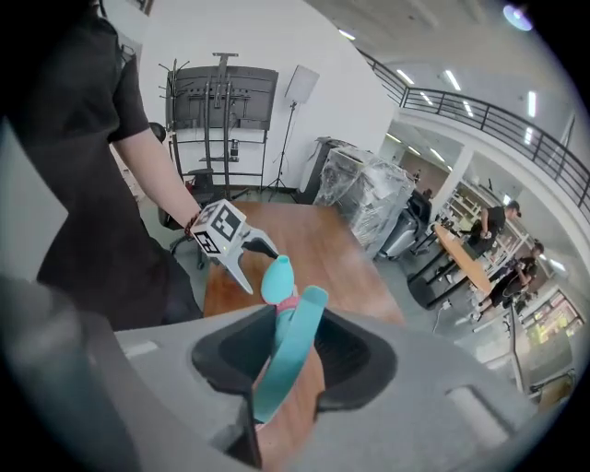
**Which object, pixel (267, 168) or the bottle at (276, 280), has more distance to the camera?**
pixel (267, 168)

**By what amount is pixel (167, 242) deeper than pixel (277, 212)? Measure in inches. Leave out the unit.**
17.6

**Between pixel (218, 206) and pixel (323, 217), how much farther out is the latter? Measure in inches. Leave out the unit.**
18.4

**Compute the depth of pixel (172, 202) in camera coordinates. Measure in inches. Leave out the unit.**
8.7

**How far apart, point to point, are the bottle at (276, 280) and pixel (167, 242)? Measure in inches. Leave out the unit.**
57.4

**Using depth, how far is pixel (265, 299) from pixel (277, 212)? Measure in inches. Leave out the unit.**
16.0

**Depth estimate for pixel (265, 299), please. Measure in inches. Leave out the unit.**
12.5

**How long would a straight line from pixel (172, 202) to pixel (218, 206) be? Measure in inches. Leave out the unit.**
4.6

